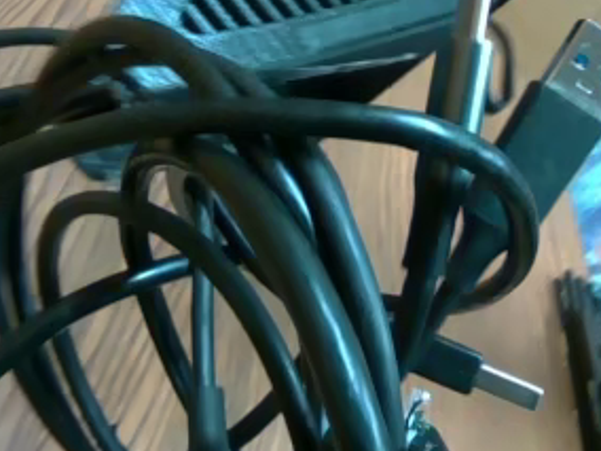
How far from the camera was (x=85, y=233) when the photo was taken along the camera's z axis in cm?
39.7

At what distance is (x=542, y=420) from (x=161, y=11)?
1.514 feet

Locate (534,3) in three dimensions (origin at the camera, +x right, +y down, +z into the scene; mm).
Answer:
(308, -293, 865)

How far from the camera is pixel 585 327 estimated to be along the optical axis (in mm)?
561

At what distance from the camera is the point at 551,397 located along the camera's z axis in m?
0.52

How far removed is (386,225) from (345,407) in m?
0.47

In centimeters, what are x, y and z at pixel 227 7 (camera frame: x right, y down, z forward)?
(-1.4, -4.3, 13.7)

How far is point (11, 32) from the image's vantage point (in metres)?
0.44

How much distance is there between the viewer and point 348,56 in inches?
5.50

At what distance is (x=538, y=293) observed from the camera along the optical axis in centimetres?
59.8

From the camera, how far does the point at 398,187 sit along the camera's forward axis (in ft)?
1.91

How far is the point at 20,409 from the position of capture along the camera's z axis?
0.32 metres

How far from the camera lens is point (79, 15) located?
50.0 centimetres

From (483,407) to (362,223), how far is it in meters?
0.16

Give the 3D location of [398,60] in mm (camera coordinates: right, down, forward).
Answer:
(22, -36, 149)
